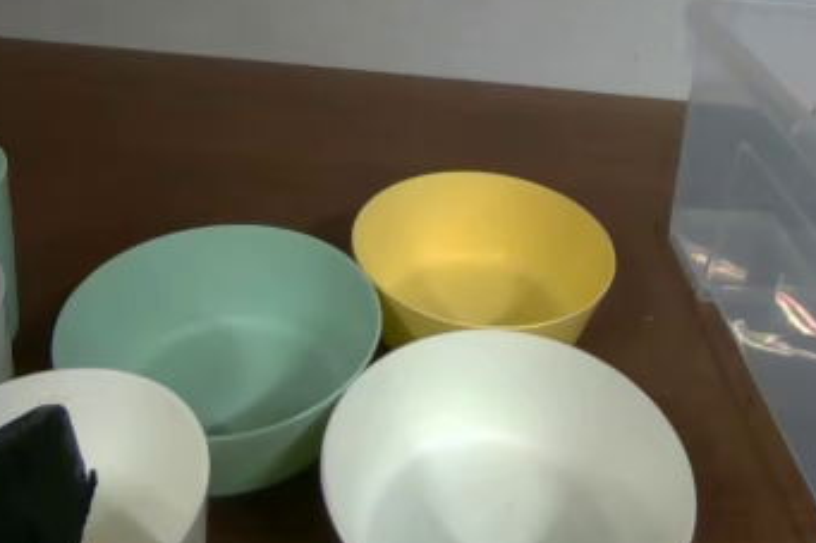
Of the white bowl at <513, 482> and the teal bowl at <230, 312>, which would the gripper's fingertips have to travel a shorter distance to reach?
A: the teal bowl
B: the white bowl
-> B
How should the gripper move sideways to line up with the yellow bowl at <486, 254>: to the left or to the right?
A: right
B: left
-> A
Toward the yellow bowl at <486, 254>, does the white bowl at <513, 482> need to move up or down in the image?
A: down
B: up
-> B
